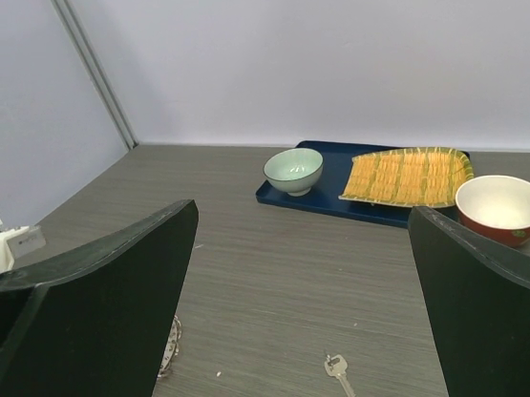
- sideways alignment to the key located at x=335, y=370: Right: 3.5 centimetres
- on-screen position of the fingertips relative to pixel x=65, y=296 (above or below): Above
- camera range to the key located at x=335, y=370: 41.5 centimetres
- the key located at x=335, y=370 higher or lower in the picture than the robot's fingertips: Lower
